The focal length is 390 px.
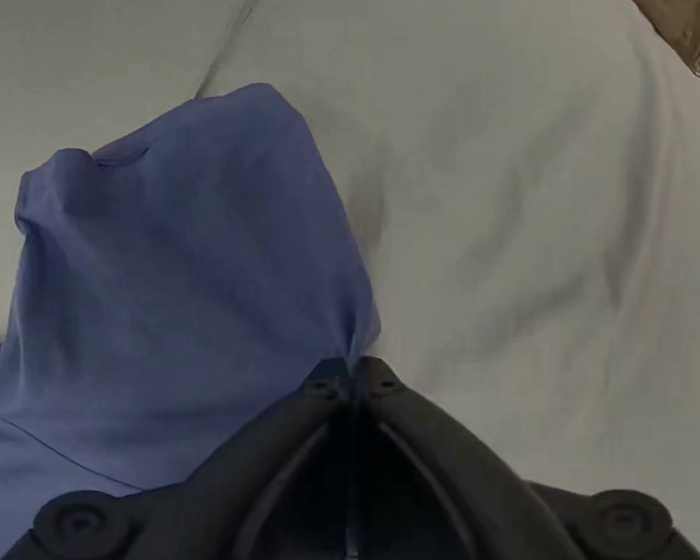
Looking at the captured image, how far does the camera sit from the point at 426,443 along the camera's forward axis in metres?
0.074

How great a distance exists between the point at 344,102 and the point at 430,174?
5.9cm

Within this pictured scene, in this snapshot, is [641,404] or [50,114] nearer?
[641,404]

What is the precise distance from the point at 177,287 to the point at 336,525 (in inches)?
4.42

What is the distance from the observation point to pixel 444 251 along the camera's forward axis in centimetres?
15.8

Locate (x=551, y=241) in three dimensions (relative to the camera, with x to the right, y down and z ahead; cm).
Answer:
(9.0, -1.4, 16.0)

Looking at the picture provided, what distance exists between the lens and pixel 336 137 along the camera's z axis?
176mm

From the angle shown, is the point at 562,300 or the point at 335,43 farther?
the point at 335,43

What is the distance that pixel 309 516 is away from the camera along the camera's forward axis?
3.07 inches

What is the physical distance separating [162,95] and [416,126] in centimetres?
14.2

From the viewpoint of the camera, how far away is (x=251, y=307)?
159 millimetres

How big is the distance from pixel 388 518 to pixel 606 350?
119mm

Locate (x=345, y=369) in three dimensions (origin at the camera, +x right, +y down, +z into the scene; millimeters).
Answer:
(-1, 25, 107)

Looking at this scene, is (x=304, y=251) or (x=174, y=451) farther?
(x=304, y=251)

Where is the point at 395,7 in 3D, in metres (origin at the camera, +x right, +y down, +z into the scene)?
(0.030, -0.175, 0.211)

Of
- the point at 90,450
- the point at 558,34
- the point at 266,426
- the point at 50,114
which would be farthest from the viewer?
the point at 558,34

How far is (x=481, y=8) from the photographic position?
215 mm

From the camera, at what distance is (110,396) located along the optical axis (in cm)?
13.8

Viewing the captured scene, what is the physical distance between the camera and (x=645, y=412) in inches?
5.36

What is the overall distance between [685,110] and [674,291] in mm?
152

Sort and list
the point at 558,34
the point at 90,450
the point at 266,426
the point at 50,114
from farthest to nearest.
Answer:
the point at 558,34, the point at 50,114, the point at 90,450, the point at 266,426

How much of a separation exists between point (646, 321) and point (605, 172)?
0.265 feet

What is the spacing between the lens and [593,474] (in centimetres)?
12.9
